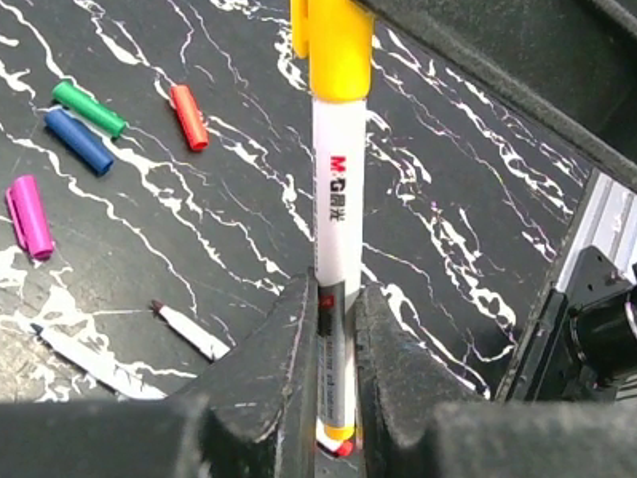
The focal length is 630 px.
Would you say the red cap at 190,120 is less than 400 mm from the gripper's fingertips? Yes
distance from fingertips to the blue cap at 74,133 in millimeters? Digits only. 251
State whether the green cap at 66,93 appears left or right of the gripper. left
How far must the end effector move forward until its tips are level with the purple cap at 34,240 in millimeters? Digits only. 105
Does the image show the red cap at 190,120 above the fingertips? Yes
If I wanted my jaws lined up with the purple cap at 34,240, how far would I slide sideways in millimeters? 151 left
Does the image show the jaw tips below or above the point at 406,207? Below
